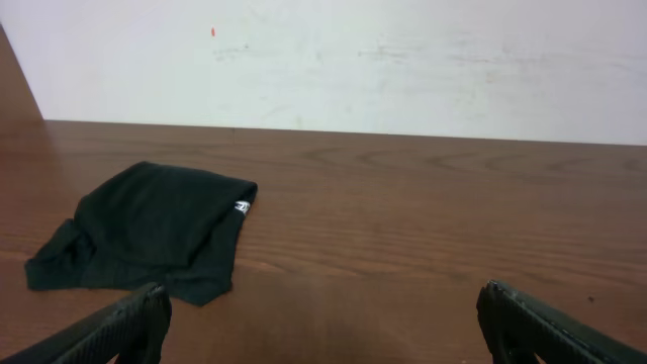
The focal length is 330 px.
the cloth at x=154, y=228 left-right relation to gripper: left
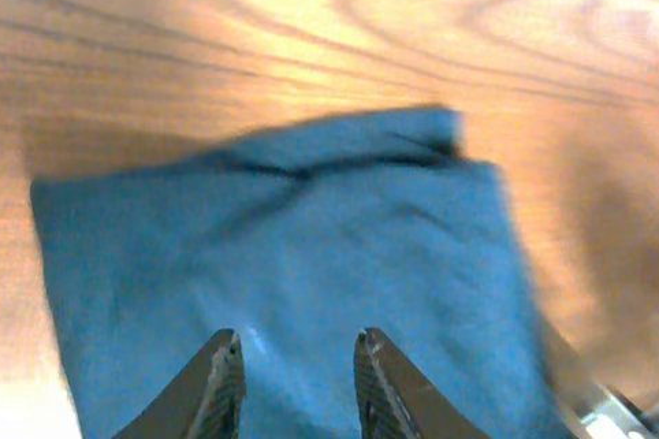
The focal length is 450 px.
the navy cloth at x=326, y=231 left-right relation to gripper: right
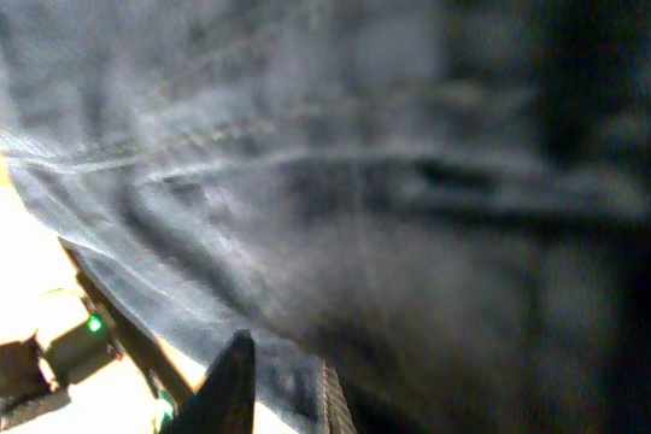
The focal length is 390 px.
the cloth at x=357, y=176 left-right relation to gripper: right
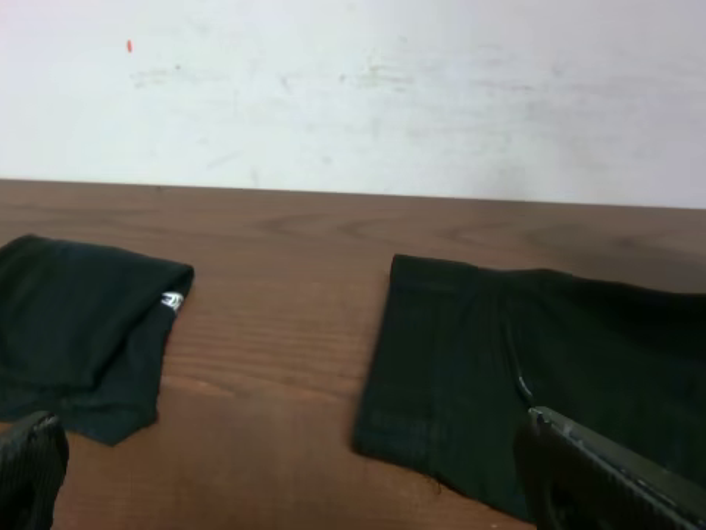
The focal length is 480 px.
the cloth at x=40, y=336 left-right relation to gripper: left
